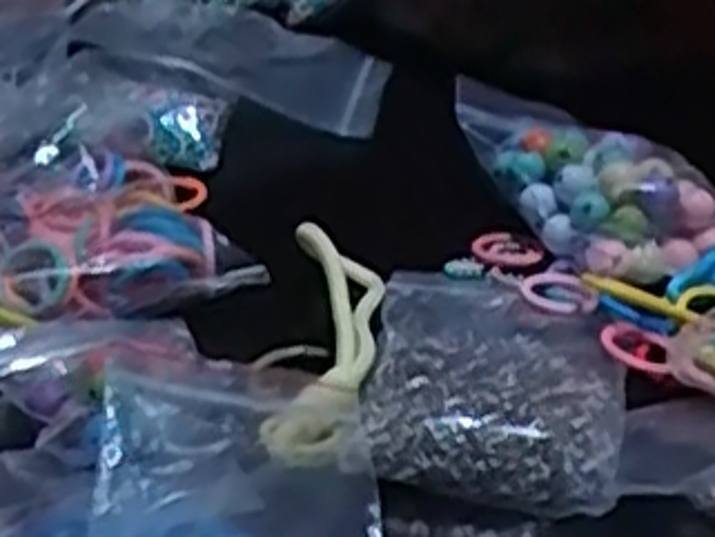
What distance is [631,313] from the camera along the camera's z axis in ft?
1.374

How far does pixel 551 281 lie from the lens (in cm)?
43.2

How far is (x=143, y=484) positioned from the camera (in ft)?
1.051

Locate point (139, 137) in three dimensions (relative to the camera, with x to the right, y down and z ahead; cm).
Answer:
(-8.4, -5.0, 50.8)

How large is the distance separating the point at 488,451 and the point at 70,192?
0.590 feet

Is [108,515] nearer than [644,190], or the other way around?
[108,515]

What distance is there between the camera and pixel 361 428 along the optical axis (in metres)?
0.356

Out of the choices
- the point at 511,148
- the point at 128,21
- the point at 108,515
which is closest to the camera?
the point at 108,515

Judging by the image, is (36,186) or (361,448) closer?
(361,448)

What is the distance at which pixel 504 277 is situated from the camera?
17.19 inches

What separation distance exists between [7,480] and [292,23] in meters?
0.318

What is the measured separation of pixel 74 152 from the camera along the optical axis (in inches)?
17.89

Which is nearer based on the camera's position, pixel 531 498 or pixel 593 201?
pixel 531 498

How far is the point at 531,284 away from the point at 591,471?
0.305ft

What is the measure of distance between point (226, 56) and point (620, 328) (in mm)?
224

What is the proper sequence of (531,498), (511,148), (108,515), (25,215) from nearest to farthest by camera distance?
(108,515) → (531,498) → (25,215) → (511,148)

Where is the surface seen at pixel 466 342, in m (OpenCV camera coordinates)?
(0.031, 0.021, 0.383)

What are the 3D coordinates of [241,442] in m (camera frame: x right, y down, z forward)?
(-0.030, 0.045, 0.341)

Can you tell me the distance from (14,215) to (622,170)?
196mm

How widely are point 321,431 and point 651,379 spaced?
0.101 m

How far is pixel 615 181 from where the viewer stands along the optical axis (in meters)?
0.437

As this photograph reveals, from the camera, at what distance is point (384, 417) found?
0.358 metres

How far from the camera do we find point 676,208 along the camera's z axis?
1.425 ft
